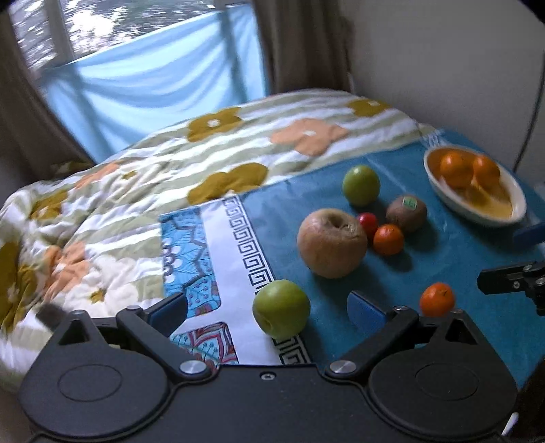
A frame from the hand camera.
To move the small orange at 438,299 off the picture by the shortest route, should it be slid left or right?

Right.

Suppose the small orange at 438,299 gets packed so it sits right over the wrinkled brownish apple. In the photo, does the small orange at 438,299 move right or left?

Left.

